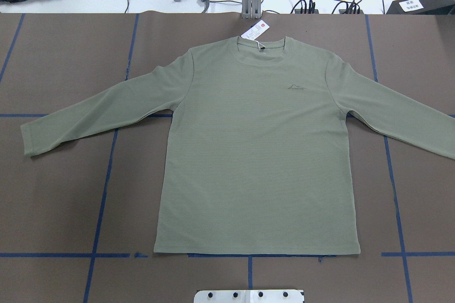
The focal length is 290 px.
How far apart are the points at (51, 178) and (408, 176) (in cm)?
100.2
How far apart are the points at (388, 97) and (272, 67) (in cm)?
38.0
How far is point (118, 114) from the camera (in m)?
0.893
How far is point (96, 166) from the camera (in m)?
0.832
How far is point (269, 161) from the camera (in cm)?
84.7
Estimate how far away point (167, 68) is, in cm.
94.7
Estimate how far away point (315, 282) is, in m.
0.735
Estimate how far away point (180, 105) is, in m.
0.896
